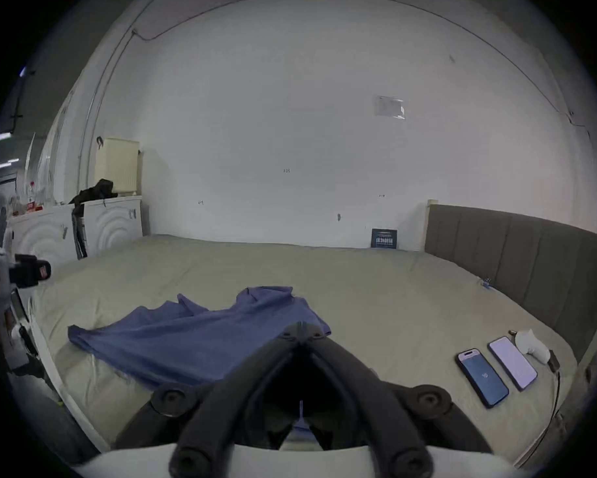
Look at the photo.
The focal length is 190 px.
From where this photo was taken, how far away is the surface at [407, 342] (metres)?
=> 0.304 m from the camera.
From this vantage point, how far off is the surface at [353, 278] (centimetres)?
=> Around 63.4 cm.
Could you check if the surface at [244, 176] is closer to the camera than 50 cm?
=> no
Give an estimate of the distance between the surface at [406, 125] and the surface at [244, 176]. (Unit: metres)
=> Straight line: 1.149 m.
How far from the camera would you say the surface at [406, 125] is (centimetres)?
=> Maybe 96.1 cm.
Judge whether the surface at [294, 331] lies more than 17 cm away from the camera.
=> no
